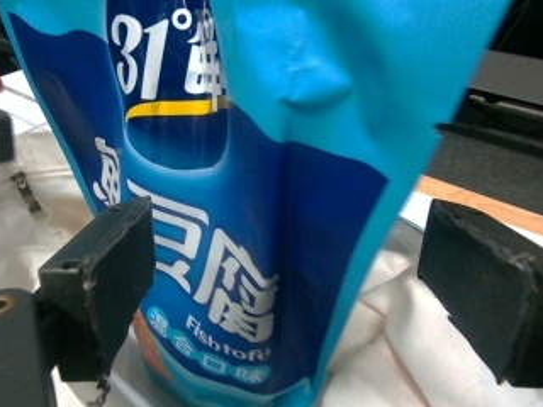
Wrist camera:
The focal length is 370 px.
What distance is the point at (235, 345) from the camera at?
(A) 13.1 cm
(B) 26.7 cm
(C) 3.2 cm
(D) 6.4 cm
(A)
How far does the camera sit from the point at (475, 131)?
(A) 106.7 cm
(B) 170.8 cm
(B)
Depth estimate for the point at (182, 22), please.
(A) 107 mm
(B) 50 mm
(A)
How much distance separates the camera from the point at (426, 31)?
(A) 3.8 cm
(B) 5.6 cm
(B)
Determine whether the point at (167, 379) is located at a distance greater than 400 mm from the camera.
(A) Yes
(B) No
(B)
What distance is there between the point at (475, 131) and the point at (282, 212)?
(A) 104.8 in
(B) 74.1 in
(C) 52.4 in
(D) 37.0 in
(B)
